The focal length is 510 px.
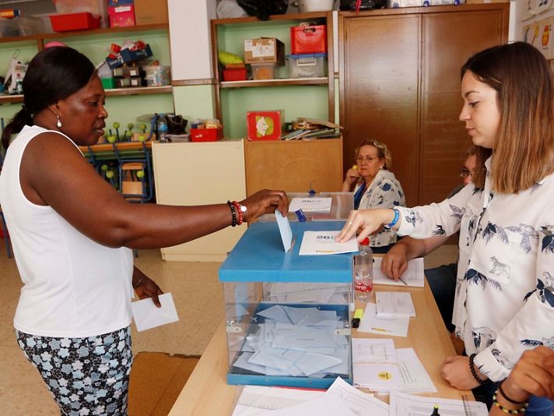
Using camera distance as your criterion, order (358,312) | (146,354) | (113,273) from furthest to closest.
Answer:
(146,354) > (358,312) > (113,273)

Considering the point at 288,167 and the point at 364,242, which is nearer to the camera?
the point at 364,242

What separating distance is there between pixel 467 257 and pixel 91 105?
3.55 ft

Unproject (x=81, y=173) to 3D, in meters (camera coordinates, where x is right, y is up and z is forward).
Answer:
(-0.43, 0.08, 1.12)

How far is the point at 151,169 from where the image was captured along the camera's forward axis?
181 inches

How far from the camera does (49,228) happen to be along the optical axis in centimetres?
122

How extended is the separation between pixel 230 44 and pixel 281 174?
149cm

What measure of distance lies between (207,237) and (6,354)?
179 centimetres

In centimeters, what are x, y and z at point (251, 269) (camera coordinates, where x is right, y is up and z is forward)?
(-5, -13, 109)

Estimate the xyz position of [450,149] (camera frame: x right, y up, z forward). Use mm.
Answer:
(1509, 505, 4417)

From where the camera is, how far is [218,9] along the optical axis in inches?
174

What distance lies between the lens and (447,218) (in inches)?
62.5

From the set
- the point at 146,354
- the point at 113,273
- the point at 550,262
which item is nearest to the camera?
the point at 550,262

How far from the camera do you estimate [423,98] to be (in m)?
4.35

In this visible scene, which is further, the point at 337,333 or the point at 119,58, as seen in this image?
the point at 119,58

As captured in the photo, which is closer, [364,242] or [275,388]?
[275,388]

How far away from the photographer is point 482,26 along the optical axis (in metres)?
4.17

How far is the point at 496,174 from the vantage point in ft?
3.89

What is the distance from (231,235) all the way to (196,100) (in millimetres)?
1234

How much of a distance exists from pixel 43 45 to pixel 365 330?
4419mm

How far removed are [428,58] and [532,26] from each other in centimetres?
86

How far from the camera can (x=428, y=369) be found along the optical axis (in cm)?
129

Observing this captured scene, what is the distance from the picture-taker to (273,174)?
4168 mm
